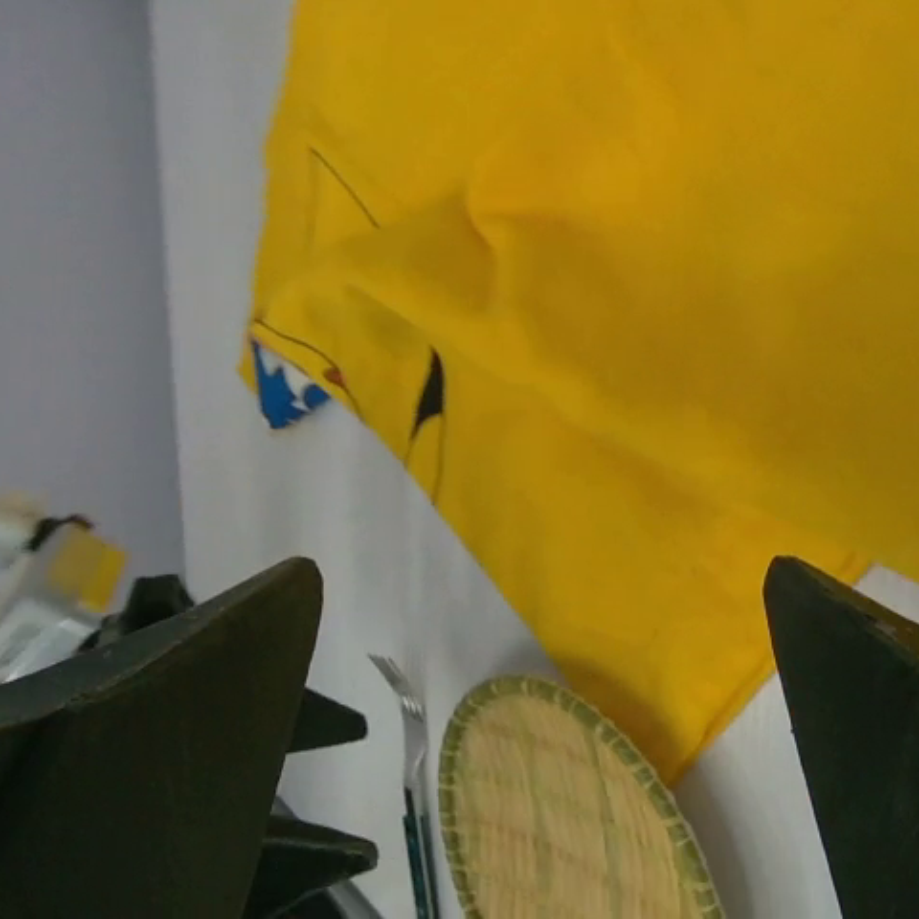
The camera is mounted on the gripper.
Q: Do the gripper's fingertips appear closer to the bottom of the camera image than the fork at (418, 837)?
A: No.
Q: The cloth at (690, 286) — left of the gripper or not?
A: No.
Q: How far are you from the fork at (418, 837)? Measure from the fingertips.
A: 14.2 inches.
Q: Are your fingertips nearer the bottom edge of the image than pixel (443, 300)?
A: Yes.
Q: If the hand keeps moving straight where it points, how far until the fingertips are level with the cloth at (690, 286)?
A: 5.3 inches.
